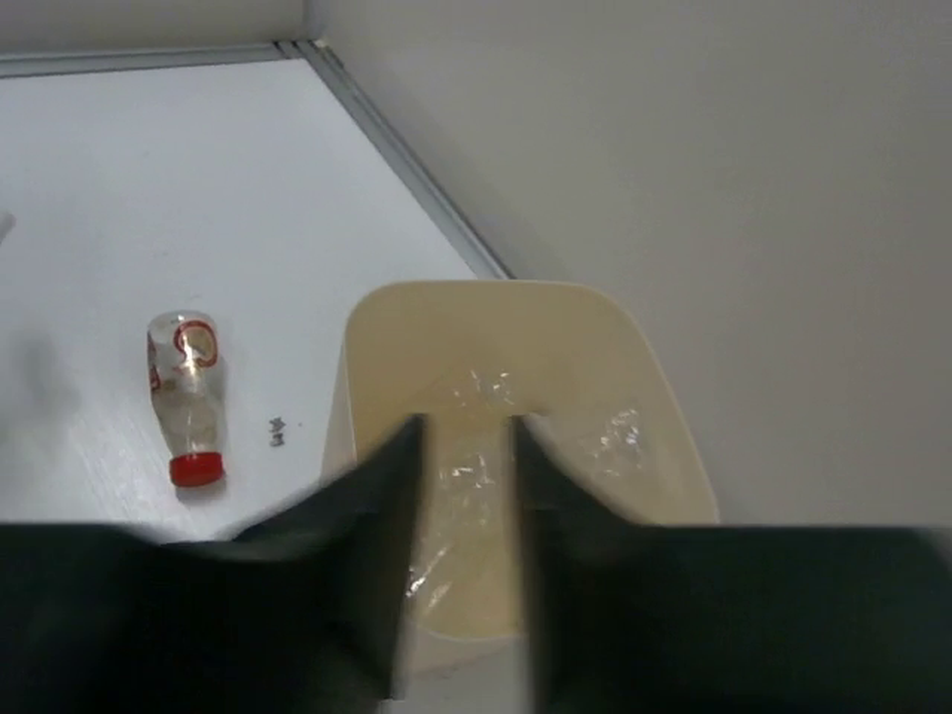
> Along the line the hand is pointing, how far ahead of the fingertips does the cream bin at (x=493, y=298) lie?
18.9 cm
